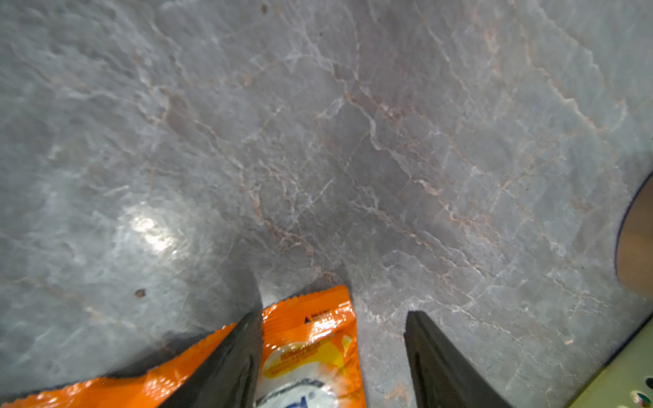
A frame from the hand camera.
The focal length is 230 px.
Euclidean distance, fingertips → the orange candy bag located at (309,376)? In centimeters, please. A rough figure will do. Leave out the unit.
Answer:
2
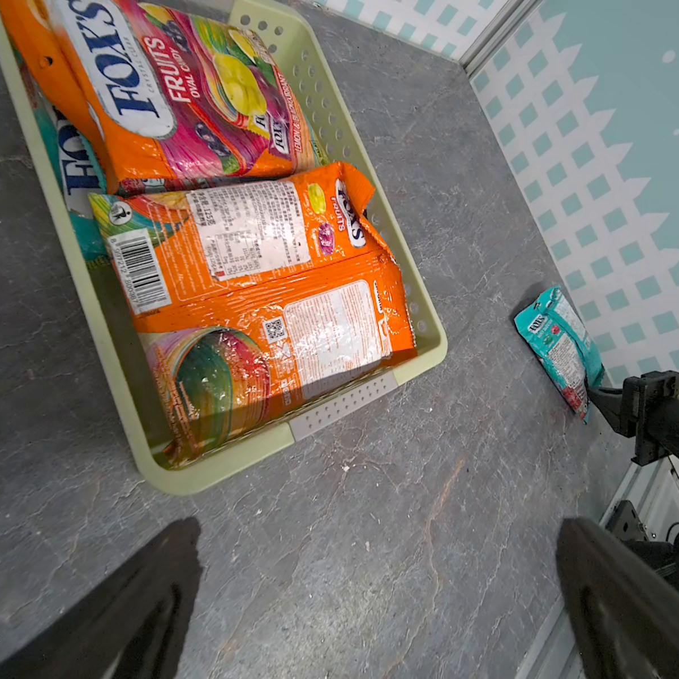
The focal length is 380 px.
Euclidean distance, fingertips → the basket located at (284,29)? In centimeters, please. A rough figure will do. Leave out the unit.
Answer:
37
